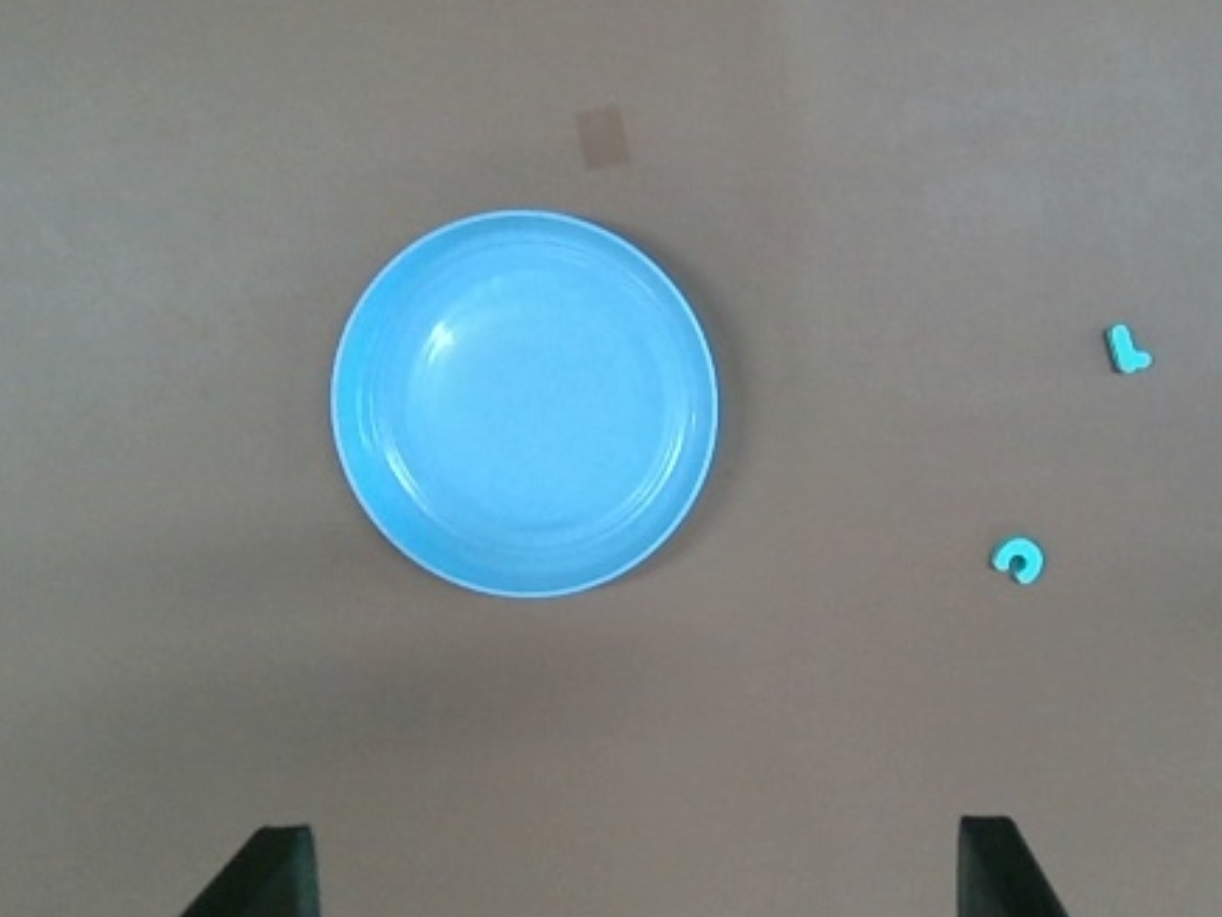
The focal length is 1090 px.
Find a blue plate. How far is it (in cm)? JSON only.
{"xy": [525, 374], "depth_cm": 57.0}
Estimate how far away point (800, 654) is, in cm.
59.2
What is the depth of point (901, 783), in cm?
60.0
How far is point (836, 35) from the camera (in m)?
0.554
